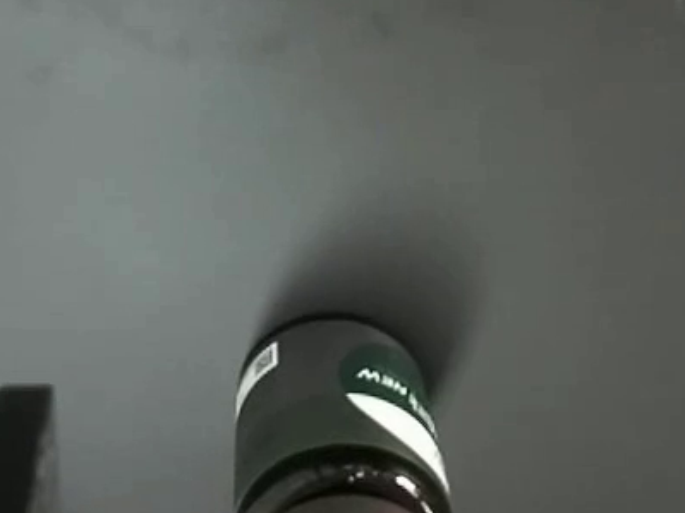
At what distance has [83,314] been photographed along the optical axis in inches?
16.52

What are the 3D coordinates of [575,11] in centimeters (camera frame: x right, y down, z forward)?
(6.7, -7.2, 38.7)

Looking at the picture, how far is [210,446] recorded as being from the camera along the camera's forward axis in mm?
445

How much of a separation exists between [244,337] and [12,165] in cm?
9.7

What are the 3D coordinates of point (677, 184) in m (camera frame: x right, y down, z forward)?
(0.103, -0.022, 0.413)

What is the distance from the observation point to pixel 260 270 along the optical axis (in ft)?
1.365

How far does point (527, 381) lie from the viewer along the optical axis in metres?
0.441

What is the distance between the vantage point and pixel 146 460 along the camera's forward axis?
0.446m

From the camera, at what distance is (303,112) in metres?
0.394

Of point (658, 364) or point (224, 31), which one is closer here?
point (224, 31)

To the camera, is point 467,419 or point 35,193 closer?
point 35,193

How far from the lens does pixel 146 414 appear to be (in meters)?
0.438

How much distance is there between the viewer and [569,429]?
1.479 feet

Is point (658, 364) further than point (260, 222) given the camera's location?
Yes

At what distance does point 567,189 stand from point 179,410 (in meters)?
0.150

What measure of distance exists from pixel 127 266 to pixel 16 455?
282 millimetres

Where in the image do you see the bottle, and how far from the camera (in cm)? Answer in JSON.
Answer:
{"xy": [340, 417], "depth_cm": 36.5}

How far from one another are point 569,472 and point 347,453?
5.31 inches
